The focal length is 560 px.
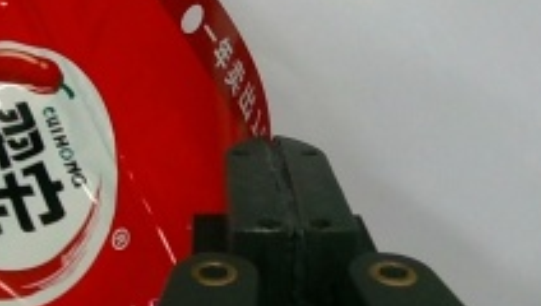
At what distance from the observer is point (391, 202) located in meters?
0.161

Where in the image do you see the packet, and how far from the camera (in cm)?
(1, 187), 14.1 cm

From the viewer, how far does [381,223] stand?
0.514 feet

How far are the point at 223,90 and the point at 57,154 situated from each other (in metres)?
0.049

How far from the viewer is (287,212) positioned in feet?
0.285

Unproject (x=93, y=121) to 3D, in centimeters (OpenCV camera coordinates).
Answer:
(-5.1, -0.9, 15.4)

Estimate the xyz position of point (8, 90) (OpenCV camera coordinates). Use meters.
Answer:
(-0.077, -0.018, 0.156)

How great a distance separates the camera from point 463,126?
0.178 metres

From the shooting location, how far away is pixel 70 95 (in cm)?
15.8

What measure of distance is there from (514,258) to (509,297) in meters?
0.011

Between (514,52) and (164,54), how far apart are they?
12.0 cm

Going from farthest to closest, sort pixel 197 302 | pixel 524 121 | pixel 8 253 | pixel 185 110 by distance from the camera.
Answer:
pixel 524 121 → pixel 185 110 → pixel 8 253 → pixel 197 302

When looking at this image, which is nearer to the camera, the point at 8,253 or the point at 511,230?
the point at 8,253

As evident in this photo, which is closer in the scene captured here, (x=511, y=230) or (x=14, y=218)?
(x=14, y=218)

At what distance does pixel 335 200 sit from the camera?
9.0 cm

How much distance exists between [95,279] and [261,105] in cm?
6.3

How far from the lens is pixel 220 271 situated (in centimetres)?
7.5

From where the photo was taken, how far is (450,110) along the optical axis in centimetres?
18.1
